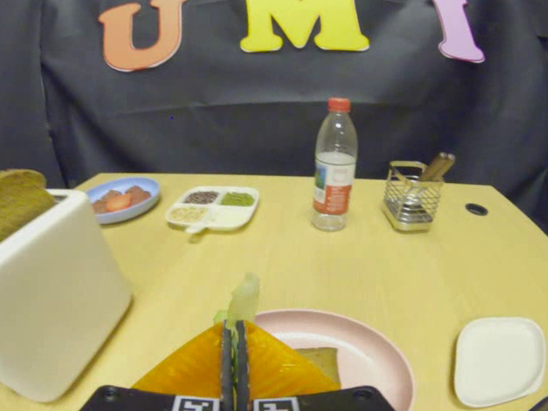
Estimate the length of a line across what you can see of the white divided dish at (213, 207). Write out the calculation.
Real span ~ 16.8 cm
Opposite edges: (168, 210), (255, 210)
Span in the image = 255 - 168 = 87 px
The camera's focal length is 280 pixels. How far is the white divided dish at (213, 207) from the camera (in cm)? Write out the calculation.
Distance = focal length * real span / span in the image = 280 * 16.8 / 87 = 54.1 cm
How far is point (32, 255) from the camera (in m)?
0.169
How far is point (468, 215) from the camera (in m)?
0.444
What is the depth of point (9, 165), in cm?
66.0
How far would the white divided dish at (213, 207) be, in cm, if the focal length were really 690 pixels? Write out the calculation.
Distance = focal length * real span / span in the image = 690 * 16.8 / 87 = 133.2 cm
